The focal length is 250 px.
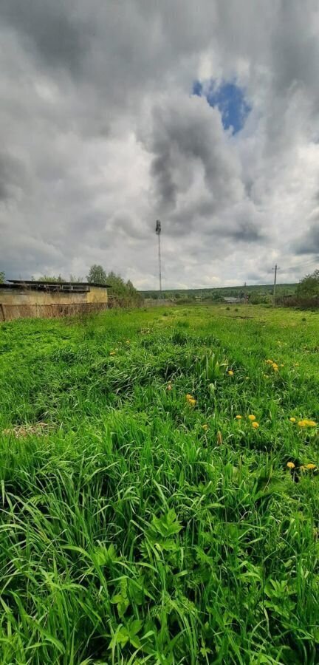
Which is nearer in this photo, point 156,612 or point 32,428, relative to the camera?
point 156,612

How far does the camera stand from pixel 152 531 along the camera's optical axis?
1.28 metres

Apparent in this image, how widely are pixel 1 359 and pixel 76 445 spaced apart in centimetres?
481

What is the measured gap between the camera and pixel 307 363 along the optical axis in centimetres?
443

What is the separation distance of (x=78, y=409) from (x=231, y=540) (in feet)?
6.97

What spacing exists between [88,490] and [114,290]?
44495 mm

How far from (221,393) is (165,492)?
5.74ft

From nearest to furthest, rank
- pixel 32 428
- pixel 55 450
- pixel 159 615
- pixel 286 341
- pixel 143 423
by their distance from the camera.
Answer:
pixel 159 615
pixel 55 450
pixel 143 423
pixel 32 428
pixel 286 341

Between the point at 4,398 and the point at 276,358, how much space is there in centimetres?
436

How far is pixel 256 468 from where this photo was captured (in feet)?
6.28

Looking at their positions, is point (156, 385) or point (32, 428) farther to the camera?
point (156, 385)

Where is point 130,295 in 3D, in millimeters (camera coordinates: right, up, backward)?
(-5033, 6434, -43219)

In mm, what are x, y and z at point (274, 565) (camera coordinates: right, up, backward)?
(560, -1136, -1222)

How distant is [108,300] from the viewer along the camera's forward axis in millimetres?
33344

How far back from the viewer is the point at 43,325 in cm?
1150

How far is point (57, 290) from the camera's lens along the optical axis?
74.3 feet

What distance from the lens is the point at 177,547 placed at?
117cm

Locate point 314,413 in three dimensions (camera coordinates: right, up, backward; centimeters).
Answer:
(175, -91, -282)

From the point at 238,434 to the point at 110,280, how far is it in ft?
179

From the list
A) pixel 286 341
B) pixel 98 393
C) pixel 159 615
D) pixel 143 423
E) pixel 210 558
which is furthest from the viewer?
pixel 286 341

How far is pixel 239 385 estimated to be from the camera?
11.0 ft

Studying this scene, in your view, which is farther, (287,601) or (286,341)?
(286,341)

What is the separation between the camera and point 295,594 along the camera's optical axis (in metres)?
1.08
